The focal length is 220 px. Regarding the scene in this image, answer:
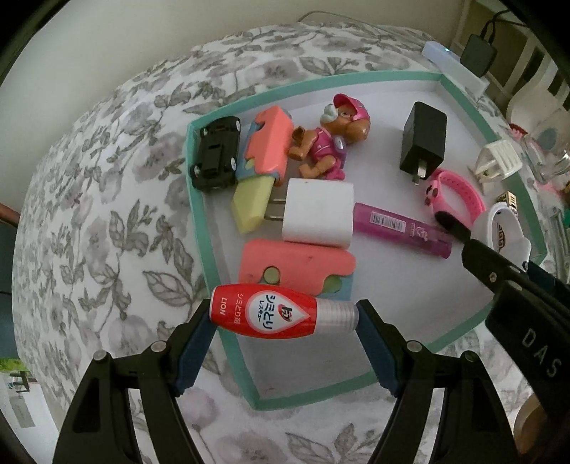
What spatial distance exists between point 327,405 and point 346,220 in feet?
0.432

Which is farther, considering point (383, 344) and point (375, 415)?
point (375, 415)

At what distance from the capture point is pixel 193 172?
0.149 meters

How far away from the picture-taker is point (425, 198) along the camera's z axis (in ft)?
0.476

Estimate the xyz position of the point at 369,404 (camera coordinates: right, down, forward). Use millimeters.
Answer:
(64, 117, 122)

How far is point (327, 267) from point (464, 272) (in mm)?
117

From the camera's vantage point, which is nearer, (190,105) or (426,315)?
(426,315)

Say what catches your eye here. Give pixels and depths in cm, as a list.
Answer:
- teal-rimmed tray (228, 338): 12.3 cm
- white charger (316, 212): 12.9 cm
- small red bottle (264, 310): 10.0 cm
- black charger (423, 137): 11.9 cm
- black toy car (216, 156): 14.9 cm
- flowered cloth (107, 178): 21.1 cm

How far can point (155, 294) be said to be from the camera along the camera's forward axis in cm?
16.5

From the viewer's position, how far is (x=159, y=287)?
166 mm

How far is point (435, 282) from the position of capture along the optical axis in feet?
0.433

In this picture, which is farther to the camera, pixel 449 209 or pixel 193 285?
pixel 193 285

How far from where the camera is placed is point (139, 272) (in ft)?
0.565

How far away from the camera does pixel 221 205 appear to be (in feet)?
0.555

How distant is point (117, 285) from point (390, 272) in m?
0.248

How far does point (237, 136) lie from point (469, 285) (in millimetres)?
222

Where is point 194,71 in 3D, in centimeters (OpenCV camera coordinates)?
(-13.6, -26.4, 23.5)

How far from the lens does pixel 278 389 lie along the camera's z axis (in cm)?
13.3
